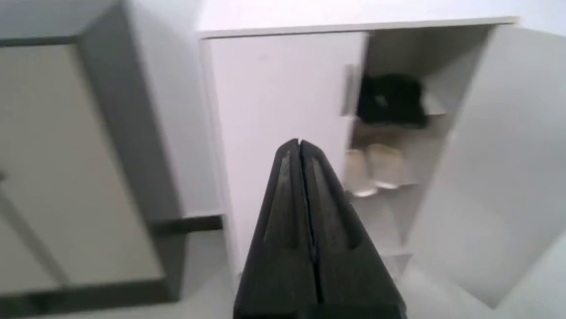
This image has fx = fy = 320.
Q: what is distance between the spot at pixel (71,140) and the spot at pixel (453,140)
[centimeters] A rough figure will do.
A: approximately 67 cm
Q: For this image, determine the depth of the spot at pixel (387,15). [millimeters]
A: approximately 489 mm
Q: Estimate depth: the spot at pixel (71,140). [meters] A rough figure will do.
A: approximately 0.51 m
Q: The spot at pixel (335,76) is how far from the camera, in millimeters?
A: approximately 500 mm
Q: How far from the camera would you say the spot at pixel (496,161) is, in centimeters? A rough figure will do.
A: approximately 60 cm
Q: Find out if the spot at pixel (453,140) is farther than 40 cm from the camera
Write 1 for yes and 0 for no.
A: 1
